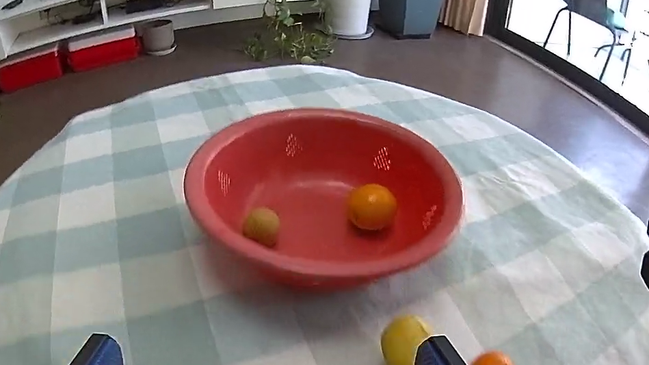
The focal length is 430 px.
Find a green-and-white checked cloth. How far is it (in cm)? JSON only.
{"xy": [116, 214], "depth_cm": 34.9}
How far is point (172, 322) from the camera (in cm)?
26.9
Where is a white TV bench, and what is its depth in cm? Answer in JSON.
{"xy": [116, 7], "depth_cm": 175.4}
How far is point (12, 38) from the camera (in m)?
1.593
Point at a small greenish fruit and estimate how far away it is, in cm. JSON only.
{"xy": [262, 224], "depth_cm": 30.6}
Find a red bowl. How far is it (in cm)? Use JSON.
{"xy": [321, 198], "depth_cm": 35.8}
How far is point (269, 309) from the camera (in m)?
0.276
